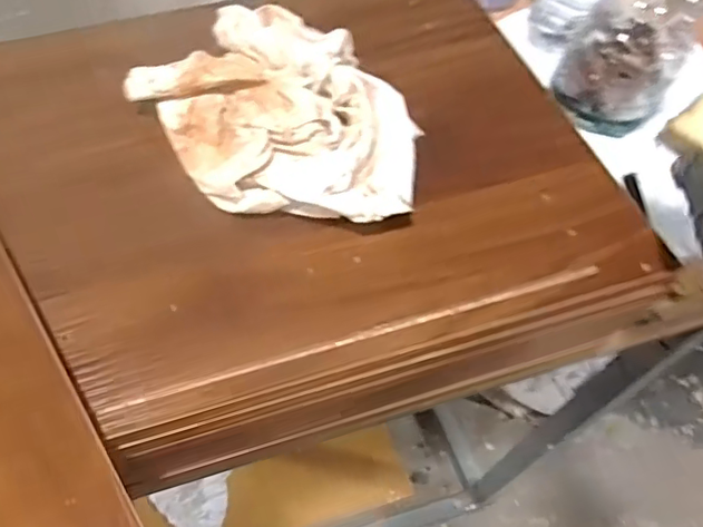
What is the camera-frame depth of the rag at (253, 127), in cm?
43.3
